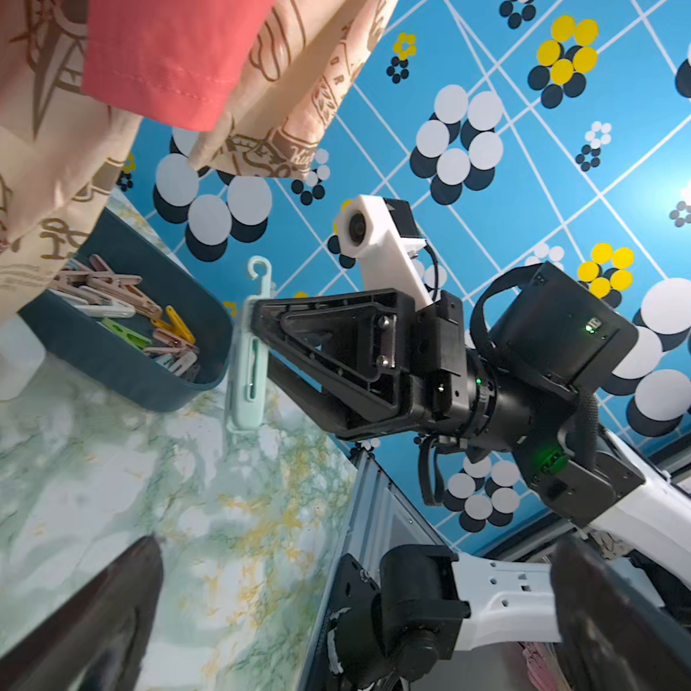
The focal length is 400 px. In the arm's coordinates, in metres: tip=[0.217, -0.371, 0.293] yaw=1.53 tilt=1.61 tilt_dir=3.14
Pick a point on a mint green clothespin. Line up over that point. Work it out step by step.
Mint green clothespin: pixel (248, 360)
Where the gripper would land: below the picture
Error right in the picture ≈ -0.029 m
Error up in the picture ≈ 0.109 m
Picture right, in the arm's axes = (cos(yaw), sin(yaw)) = (cos(1.53), sin(1.53)) = (0.041, 0.999)
Picture up, in the arm's axes = (-sin(yaw), cos(yaw)) = (-0.999, 0.041)
Move = error right × picture right + error up × picture up = -0.029 × (0.041, 0.999) + 0.109 × (-0.999, 0.041) = (-0.110, -0.025) m
Goal = tip + move = (0.217, -0.371) + (-0.110, -0.025) = (0.107, -0.396) m
Distance to move = √((-0.110)² + (-0.025)²) = 0.113 m
Lined up before moving (within 0.02 m)? 0.113 ≥ 0.02, so no
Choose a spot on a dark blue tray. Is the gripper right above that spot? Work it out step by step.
Dark blue tray: pixel (136, 383)
Where the gripper would land: below the picture
Error right in the picture ≈ -0.061 m
Error up in the picture ≈ 0.277 m
Picture right, in the arm's axes = (cos(yaw), sin(yaw)) = (cos(1.53), sin(1.53)) = (0.041, 0.999)
Picture up, in the arm's axes = (-sin(yaw), cos(yaw)) = (-0.999, 0.041)
Move = error right × picture right + error up × picture up = -0.061 × (0.041, 0.999) + 0.277 × (-0.999, 0.041) = (-0.279, -0.050) m
Goal = tip + move = (0.217, -0.371) + (-0.279, -0.050) = (-0.062, -0.421) m
Distance to move = √((-0.279)² + (-0.050)²) = 0.283 m
Lined up (within 0.02 m)? 0.283 ≥ 0.02, so no
